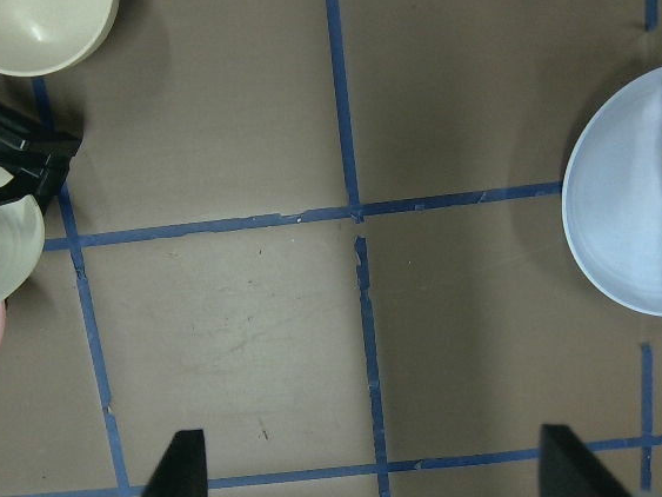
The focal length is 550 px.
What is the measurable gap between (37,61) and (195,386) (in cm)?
29.3

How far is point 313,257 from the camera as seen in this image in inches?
18.24

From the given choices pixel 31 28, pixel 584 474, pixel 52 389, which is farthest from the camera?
pixel 52 389

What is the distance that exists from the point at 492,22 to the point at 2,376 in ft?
1.684

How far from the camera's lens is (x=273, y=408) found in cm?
49.2

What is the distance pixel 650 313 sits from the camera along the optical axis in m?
0.446

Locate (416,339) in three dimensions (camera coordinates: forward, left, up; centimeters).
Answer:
(47.8, -7.5, -8.0)

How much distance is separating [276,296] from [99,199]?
0.554ft

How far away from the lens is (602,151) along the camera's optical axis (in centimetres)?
43.7

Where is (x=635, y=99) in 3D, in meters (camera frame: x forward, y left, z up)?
(0.419, -0.234, 0.114)

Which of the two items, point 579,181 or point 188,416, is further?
point 188,416

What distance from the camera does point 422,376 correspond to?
48.6 centimetres

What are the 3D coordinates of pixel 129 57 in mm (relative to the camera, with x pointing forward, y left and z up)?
(430, 159, 152)

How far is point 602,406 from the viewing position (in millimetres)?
492

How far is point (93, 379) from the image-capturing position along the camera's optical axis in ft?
1.595

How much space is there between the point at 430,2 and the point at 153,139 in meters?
0.245

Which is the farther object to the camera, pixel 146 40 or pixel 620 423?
pixel 620 423

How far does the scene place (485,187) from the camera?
1.480 feet

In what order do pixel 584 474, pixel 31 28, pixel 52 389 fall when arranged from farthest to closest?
pixel 52 389 → pixel 31 28 → pixel 584 474

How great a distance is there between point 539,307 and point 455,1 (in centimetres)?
26.1

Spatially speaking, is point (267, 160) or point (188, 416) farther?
point (188, 416)

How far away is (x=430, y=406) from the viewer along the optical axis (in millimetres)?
492

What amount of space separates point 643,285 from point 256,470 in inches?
14.81
